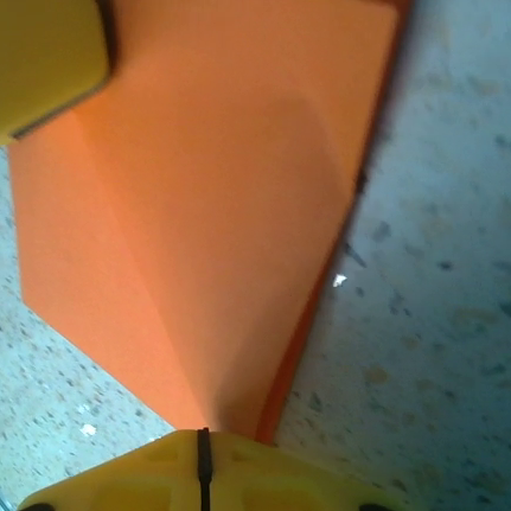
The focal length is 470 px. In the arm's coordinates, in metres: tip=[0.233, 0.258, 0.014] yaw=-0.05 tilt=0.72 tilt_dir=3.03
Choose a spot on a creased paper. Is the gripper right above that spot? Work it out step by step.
Creased paper: at (209, 230)
Going straight down, the gripper lands at: (230, 433)
Gap right in the image ≈ -0.005 m
Gap up in the image ≈ 0.044 m
Image right, in the arm's axes = (cos(yaw), sin(yaw)) = (cos(-0.05), sin(-0.05)) = (0.999, -0.050)
Image up, in the arm's axes = (-sin(yaw), cos(yaw)) = (0.050, 0.999)
Move = gap right × image right + gap up × image up = -0.005 × (0.999, -0.050) + 0.044 × (0.050, 0.999) = (-0.003, 0.044) m
Goal = tip + move = (0.233, 0.258) + (-0.003, 0.044) = (0.230, 0.302) m
Distance to move = √((-0.003)² + 0.044²) = 0.044 m
Lined up (within 0.02 m)? 0.044 ≥ 0.02, so no
